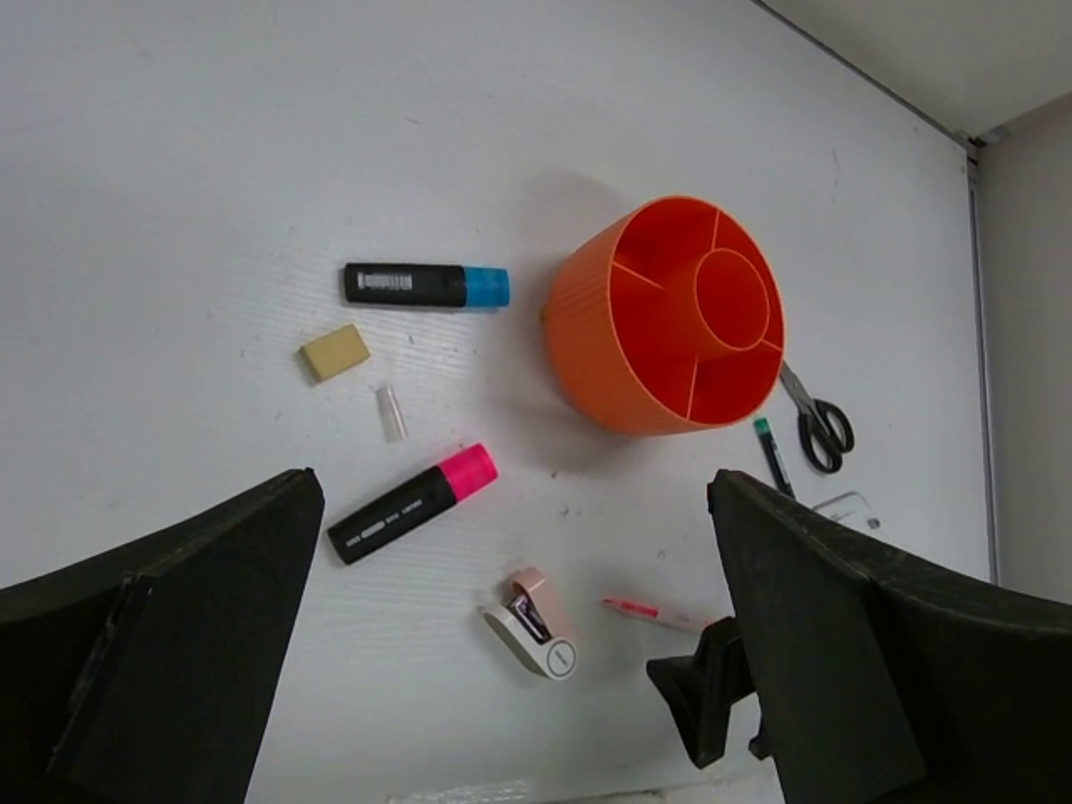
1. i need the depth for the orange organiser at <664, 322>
About 0.392 meters
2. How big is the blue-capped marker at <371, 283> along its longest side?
About 0.103 meters
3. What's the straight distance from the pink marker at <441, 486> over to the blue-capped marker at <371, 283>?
About 0.125 meters
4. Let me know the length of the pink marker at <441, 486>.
About 0.105 meters
